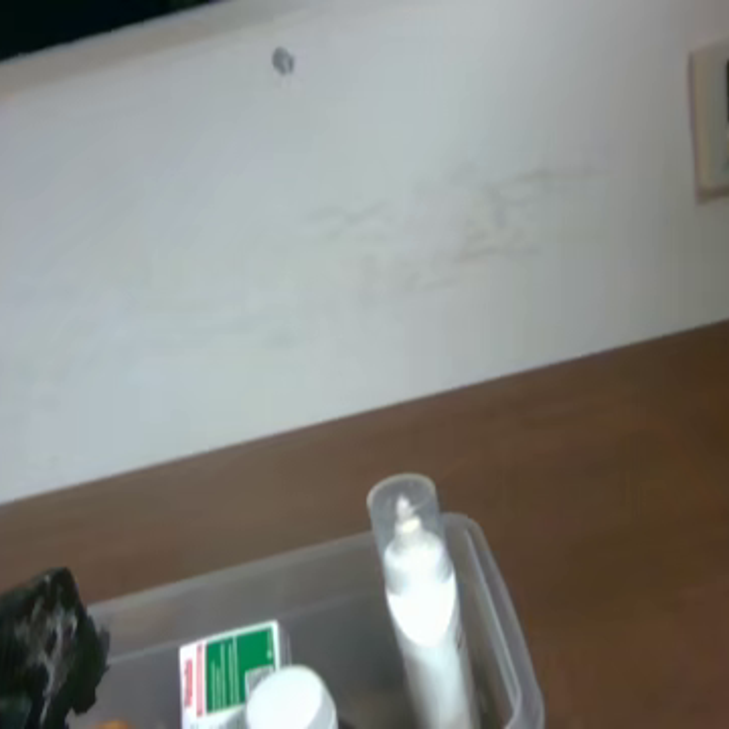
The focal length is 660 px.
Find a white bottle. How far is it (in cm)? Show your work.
Location: (399, 499)
Opposite edges: (389, 611), (457, 597)
Size in the image = √((457 - 389)² + (611 - 597)²) = 69 px
Physical size ≈ 3.0 cm
Distance = focal length × physical size / size in the image = 660 × 3.0 / 69 = 28.7 cm
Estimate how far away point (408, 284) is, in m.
0.628
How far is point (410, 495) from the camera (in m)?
0.285
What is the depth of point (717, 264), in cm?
64.3
